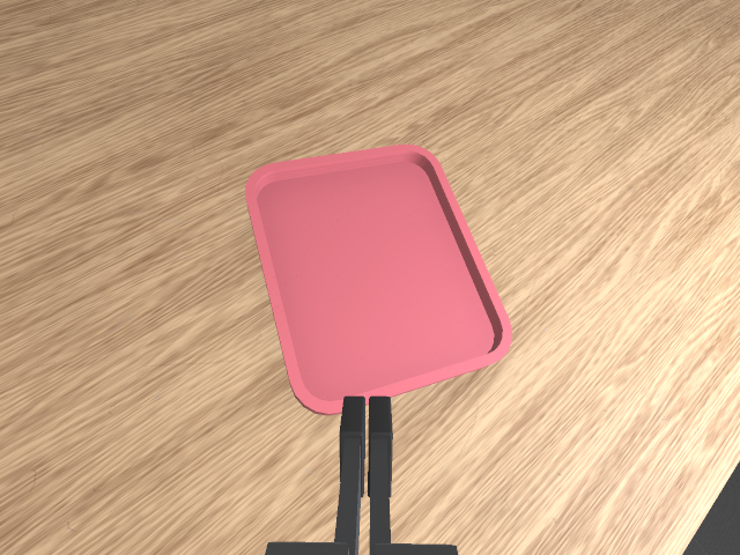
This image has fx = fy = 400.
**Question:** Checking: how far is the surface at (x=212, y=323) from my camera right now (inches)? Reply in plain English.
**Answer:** 10.1 inches.

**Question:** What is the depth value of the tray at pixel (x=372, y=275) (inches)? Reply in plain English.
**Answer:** Close to 11.2 inches.

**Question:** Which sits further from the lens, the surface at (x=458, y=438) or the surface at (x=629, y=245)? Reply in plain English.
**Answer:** The surface at (x=629, y=245) is the farther one.

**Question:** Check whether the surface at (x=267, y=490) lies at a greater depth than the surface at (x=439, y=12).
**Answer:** No.

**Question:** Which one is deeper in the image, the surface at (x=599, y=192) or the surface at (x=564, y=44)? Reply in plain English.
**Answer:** That's the surface at (x=564, y=44).

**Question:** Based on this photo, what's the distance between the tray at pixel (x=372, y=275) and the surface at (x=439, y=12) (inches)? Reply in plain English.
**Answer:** Looks like 12.2 inches.

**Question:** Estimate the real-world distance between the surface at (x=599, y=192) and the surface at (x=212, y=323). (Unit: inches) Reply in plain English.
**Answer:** Around 13.2 inches, point to point.

